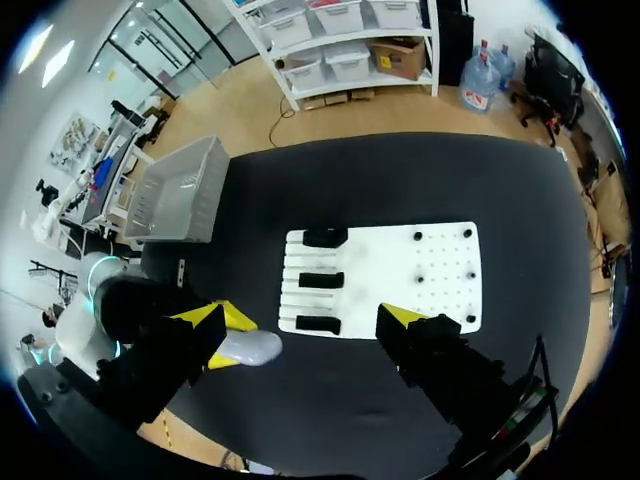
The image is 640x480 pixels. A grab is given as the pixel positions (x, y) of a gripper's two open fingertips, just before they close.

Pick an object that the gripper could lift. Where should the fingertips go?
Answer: [[324, 296], [325, 267]]

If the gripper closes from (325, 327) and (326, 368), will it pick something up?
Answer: No

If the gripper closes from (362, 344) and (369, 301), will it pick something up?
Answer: No

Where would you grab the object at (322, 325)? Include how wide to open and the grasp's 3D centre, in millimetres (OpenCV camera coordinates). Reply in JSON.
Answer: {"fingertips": [[320, 338], [322, 308]], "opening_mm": 42, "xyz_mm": [19, 122, 267]}

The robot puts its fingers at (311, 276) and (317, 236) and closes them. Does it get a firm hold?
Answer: No

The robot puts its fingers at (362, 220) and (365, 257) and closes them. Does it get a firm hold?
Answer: No

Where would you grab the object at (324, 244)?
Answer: [[327, 256], [328, 225]]

